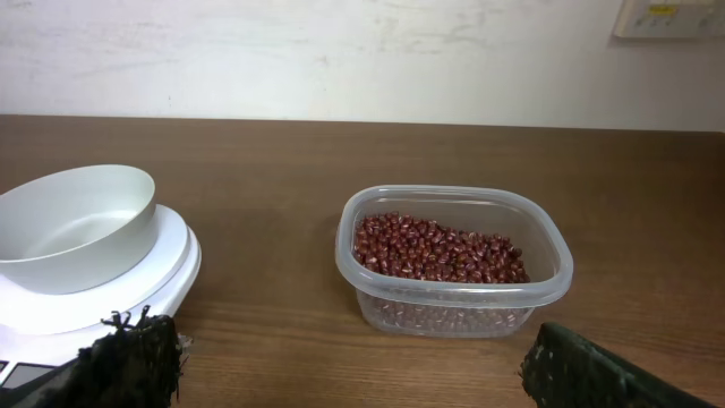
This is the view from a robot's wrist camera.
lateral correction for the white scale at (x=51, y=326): left: 21.1 centimeters
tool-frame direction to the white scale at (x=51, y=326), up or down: down
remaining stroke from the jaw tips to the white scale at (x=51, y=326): 11.8 centimeters
